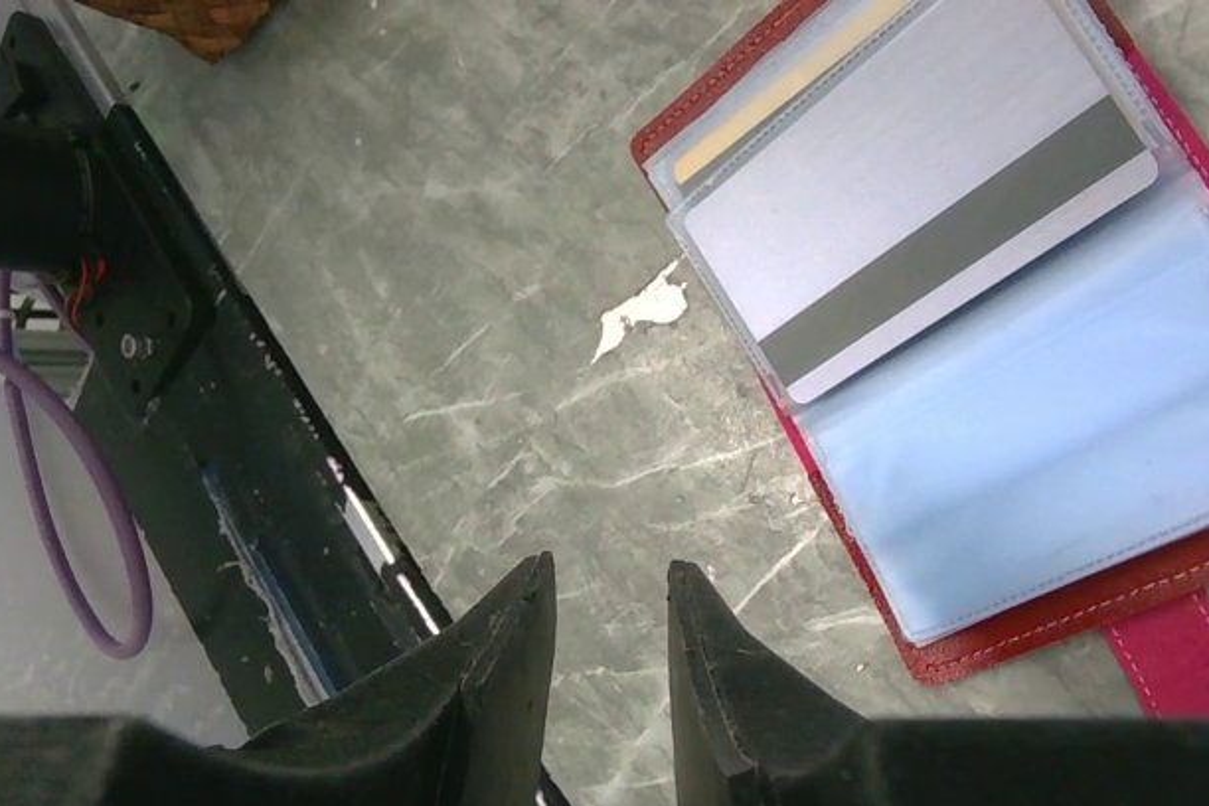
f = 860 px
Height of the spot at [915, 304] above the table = 16 mm
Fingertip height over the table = 85 mm
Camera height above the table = 207 mm
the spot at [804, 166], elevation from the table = 20 mm
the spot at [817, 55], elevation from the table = 20 mm
